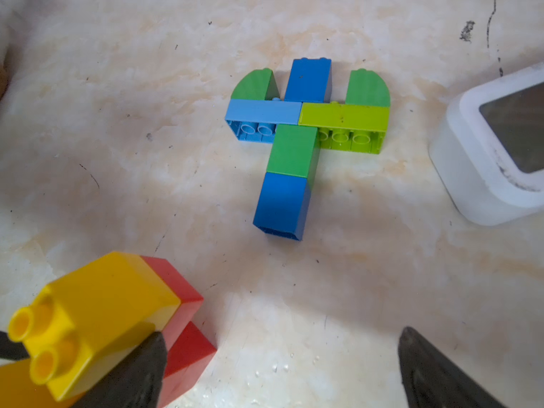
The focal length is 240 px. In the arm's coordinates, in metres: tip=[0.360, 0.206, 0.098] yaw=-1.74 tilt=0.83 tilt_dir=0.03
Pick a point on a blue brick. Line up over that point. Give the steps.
Blue brick: at (309, 88)
Going straight down, the gripper lands at: (303, 329)
Error right in the picture: about 0.013 m
Error up in the picture: about 0.165 m
Picture right, in the arm's axes = (cos(yaw), sin(yaw)) = (cos(-1.74), sin(-1.74)) = (-0.168, -0.986)
Picture up, in the arm's axes = (-sin(yaw), cos(yaw)) = (0.986, -0.168)
Move = error right * picture right + error up * picture up = 0.013 * (-0.168, -0.986) + 0.165 * (0.986, -0.168) = (0.161, -0.041) m
New position = tip + move = (0.360, 0.206) + (0.161, -0.041) = (0.521, 0.165) m
Length of the move = sqrt(0.161^2 + (-0.041)^2) = 0.166 m
Lined up to begin with (within 0.02 m)? 0.166 >= 0.02, so no
